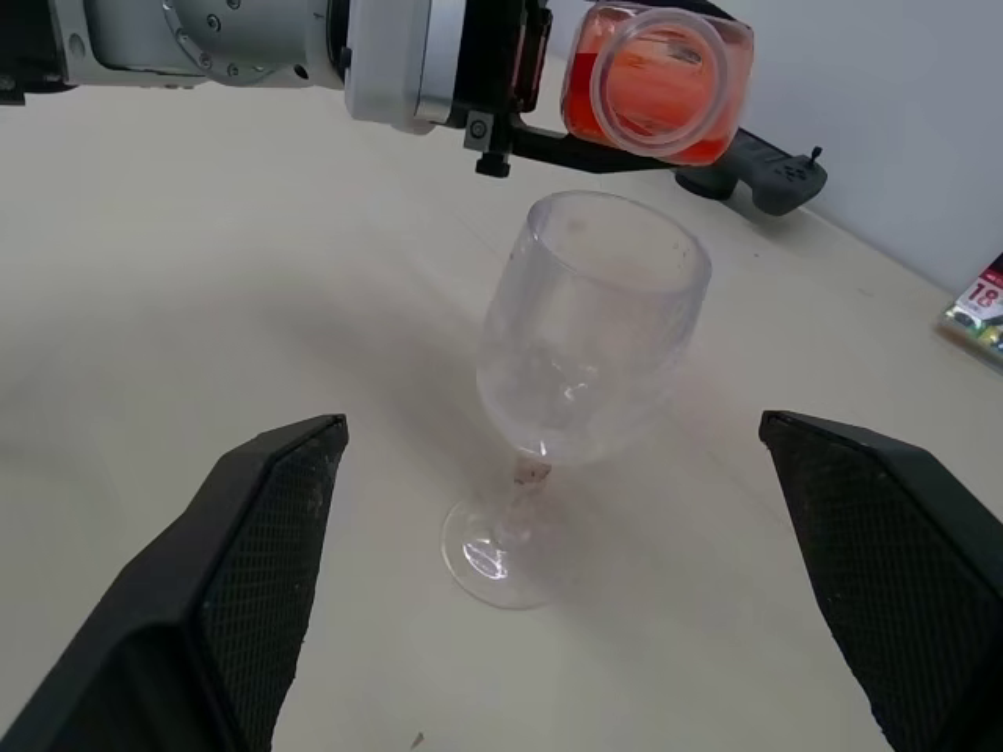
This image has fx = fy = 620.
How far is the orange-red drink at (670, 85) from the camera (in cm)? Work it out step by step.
True size ≈ 5.9 cm
Edge pixels: (568, 63), (743, 101)
Apparent size = √((743 - 568)² + (101 - 63)²) = 179 px
Depth = focal length × true size / apparent size = 620 × 5.9 / 179 = 20.4 cm
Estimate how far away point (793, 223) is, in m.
0.644
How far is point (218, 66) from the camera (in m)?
0.244
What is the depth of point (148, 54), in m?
0.241
